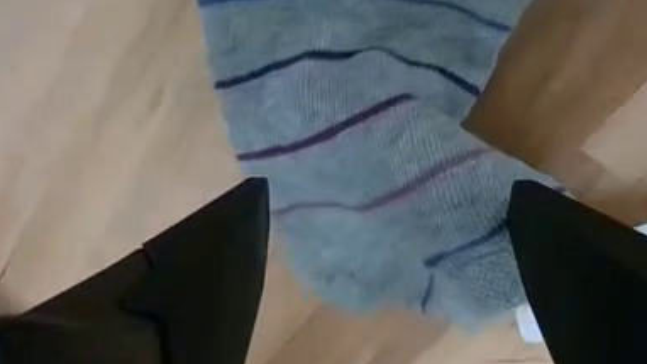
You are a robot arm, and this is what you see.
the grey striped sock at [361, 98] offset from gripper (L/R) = left 0.5 cm
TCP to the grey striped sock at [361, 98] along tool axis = 2.8 cm
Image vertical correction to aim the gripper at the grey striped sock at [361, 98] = up
